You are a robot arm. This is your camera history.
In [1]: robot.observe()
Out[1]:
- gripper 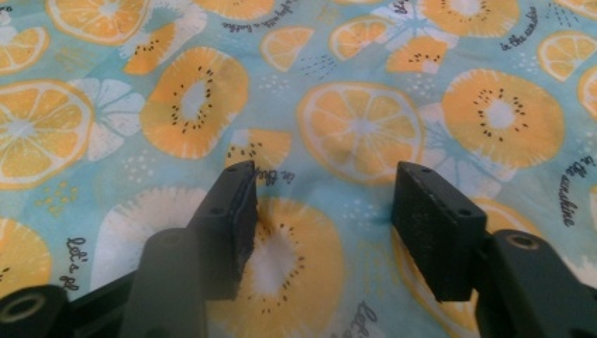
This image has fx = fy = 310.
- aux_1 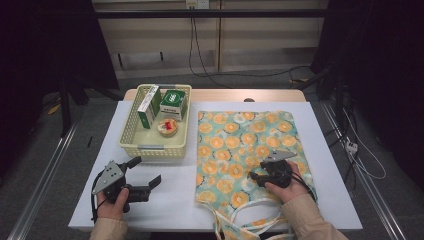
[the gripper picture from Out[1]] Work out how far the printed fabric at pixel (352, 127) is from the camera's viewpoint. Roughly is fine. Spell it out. Five inches
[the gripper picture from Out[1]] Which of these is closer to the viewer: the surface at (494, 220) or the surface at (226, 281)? The surface at (226, 281)
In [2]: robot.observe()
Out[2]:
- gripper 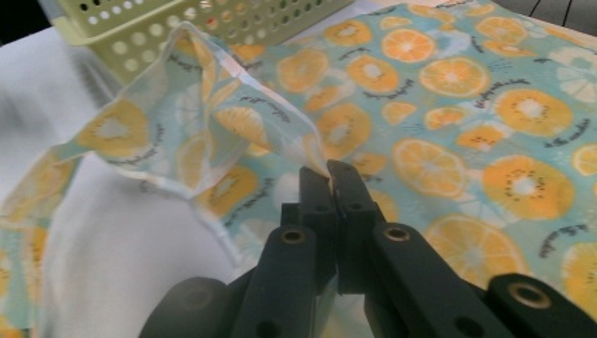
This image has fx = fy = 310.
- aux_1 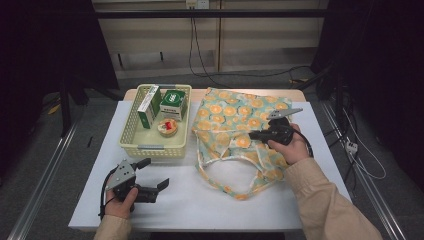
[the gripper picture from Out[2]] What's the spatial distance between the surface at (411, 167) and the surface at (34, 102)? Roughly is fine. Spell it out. Fifteen inches
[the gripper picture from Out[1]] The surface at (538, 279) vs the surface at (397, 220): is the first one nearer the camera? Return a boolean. True
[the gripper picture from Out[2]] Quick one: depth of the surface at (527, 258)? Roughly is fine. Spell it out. Six inches
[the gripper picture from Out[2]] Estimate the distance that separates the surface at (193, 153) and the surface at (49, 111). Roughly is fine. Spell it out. Eight inches
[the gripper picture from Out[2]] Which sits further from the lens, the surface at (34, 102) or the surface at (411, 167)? The surface at (34, 102)
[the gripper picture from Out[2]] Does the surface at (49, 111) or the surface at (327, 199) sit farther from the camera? The surface at (49, 111)
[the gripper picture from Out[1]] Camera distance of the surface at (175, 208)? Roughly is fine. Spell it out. Four inches
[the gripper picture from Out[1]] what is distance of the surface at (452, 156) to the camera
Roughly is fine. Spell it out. Four inches
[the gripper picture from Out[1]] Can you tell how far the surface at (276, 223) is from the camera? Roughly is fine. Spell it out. Four inches
